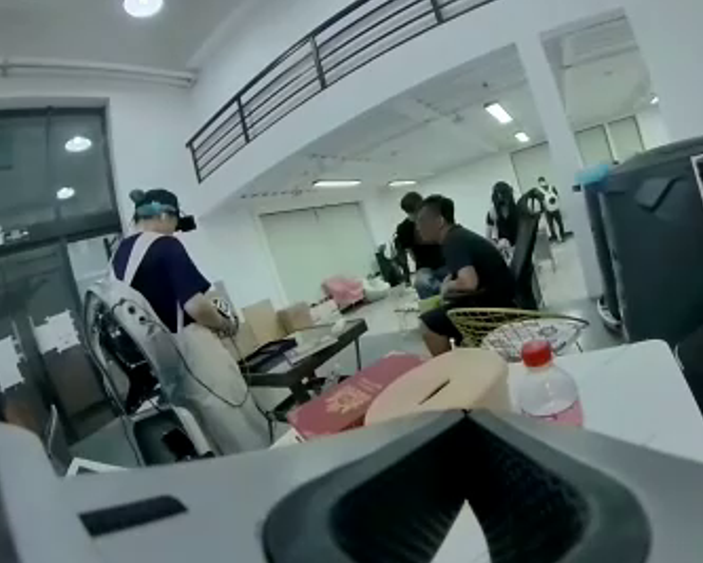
farther of the spot at pixel (368,131) and the spot at pixel (334,403): The spot at pixel (368,131)
distance the spot at pixel (699,222) to the spot at pixel (368,131): 367.3 cm
the spot at pixel (670,315) depth (from camera): 74.3 cm
measured depth of the spot at pixel (699,222): 59.9 cm
